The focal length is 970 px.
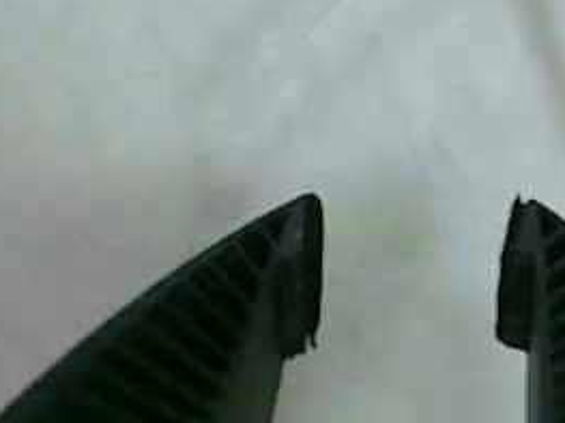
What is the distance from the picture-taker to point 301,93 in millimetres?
154

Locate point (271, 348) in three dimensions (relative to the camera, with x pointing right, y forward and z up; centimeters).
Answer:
(-0.1, 12.1, -1.7)

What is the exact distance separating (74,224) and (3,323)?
19 millimetres

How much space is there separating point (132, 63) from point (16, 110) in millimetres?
21

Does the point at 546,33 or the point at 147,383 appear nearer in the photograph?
the point at 147,383

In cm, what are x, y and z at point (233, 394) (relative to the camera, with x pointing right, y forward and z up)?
(-0.5, 10.3, -1.9)

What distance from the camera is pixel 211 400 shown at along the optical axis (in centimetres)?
10.1

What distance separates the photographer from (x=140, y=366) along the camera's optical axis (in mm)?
102

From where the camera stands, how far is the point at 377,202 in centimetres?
15.1

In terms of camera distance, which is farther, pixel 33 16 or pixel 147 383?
pixel 33 16

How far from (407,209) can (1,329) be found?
0.068m

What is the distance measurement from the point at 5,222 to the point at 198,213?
0.104 feet

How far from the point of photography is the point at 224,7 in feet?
0.511

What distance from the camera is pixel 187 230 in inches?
6.19

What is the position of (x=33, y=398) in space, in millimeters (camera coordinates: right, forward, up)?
(-24, 98, -18)

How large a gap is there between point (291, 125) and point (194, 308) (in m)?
0.049

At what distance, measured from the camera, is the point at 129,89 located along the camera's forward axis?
15.9 centimetres

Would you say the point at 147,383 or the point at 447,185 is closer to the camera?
the point at 147,383

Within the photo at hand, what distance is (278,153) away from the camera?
0.154 m

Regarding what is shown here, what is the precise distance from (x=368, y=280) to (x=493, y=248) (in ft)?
0.066

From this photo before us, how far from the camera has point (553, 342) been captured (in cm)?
10.4
